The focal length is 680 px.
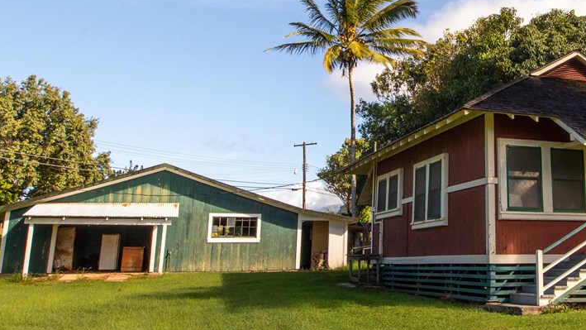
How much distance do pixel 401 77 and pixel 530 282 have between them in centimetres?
2658

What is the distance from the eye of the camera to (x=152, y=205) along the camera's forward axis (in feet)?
97.6

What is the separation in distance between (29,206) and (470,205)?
69.0 feet

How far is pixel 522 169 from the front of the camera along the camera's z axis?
523 inches

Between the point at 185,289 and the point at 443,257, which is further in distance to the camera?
the point at 185,289

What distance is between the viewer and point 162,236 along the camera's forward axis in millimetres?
29501

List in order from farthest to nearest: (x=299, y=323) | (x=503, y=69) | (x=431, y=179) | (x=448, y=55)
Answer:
1. (x=448, y=55)
2. (x=503, y=69)
3. (x=431, y=179)
4. (x=299, y=323)

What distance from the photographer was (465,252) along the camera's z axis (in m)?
14.0

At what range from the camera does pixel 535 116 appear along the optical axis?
12.4 metres

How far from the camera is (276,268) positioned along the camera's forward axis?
100ft

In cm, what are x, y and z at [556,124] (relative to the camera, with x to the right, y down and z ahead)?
(539, -80, 1332)

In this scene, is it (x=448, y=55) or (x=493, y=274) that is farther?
(x=448, y=55)

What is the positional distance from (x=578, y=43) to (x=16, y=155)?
33.1 metres

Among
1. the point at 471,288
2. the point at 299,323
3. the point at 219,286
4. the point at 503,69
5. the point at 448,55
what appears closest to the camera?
the point at 299,323

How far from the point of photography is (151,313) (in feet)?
44.8

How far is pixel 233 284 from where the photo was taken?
68.6 feet

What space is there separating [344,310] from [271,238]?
59.8 feet

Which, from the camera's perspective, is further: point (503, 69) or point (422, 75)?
point (422, 75)

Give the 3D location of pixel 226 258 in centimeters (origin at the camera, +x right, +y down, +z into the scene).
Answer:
(-264, 389, 3013)

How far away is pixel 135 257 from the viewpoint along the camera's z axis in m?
31.1

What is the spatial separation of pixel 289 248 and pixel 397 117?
882cm

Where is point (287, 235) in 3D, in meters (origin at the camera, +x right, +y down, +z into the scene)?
(-0.13, 3.06, 30.97)

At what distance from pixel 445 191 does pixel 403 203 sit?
10.9ft
